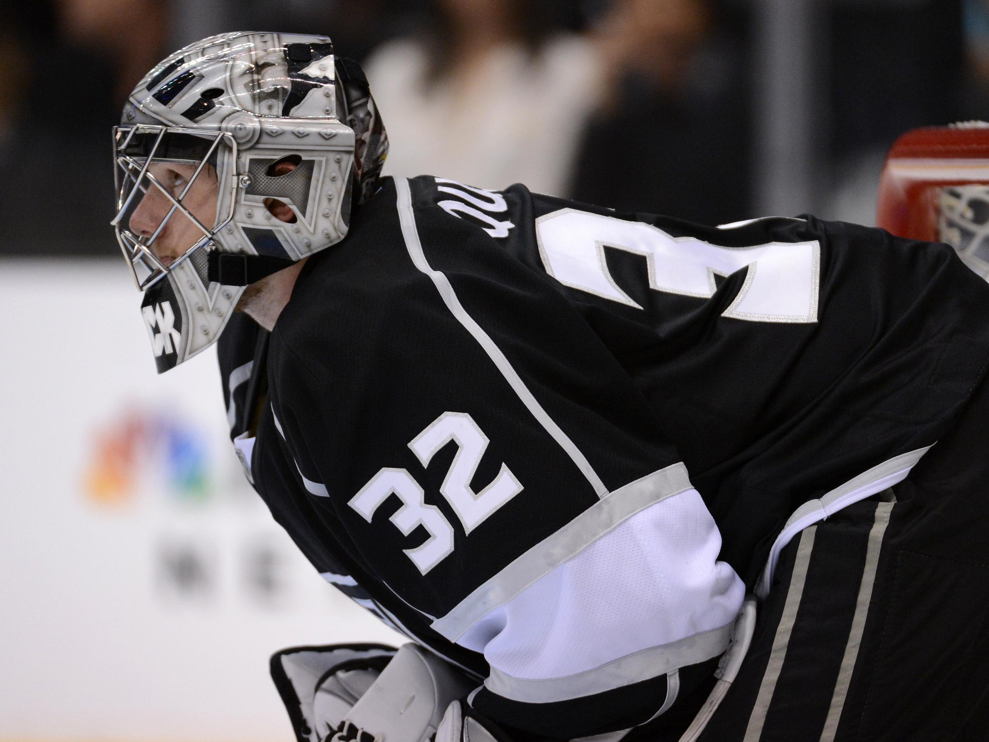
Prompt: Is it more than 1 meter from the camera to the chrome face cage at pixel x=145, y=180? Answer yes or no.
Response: Yes.

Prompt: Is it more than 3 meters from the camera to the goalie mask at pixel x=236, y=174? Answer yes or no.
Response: No.

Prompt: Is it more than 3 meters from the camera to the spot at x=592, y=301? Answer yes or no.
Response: No.

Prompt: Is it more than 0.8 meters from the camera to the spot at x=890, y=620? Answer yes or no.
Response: Yes.

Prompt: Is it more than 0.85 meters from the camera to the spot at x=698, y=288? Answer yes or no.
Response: Yes.

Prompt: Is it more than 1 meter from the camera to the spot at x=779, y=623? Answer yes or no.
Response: Yes.

